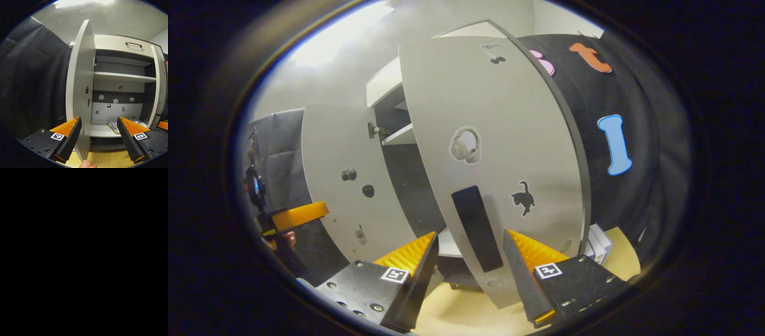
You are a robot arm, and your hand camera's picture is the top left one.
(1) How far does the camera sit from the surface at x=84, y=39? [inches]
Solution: 5.9
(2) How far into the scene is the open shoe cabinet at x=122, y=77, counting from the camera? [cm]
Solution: 39.9
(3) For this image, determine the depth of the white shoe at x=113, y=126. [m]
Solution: 0.429
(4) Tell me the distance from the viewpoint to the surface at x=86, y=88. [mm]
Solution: 235
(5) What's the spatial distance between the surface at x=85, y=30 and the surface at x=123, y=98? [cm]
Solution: 64.2
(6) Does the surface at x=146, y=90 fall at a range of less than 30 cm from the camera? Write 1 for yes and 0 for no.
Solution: 0
